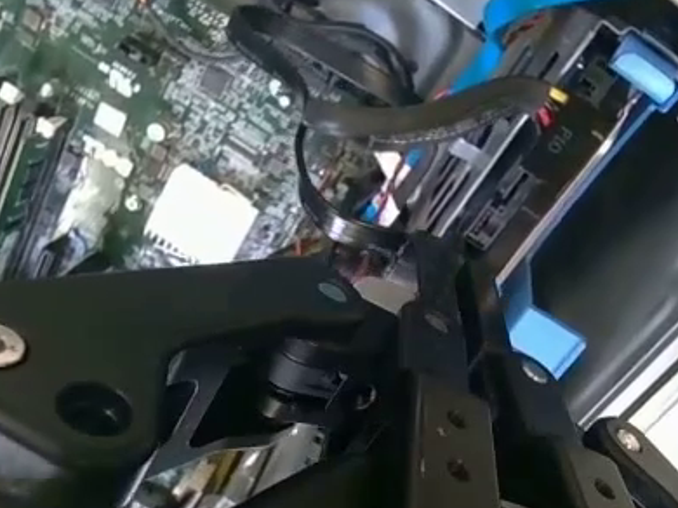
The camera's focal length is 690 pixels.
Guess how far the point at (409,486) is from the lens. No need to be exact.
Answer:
8 centimetres
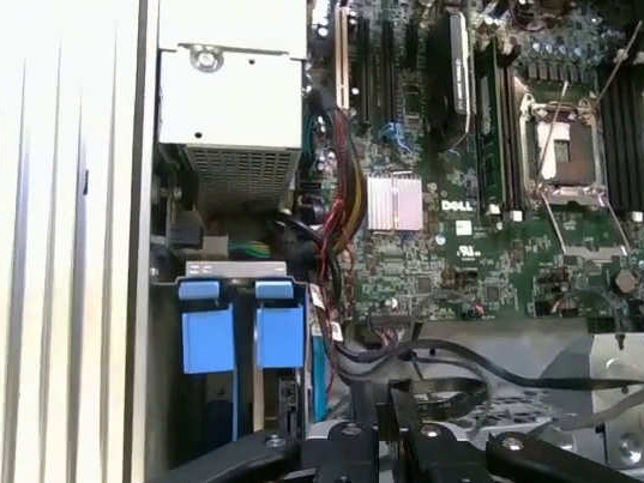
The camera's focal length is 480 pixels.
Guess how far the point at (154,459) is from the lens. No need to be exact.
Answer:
22 centimetres
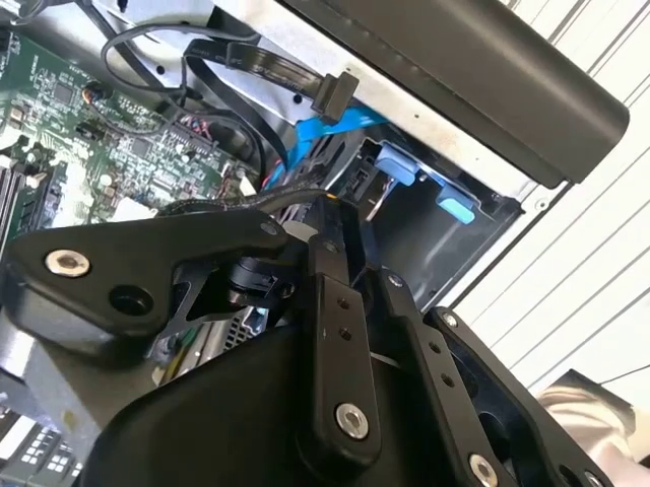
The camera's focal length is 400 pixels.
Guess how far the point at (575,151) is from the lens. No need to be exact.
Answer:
14 centimetres
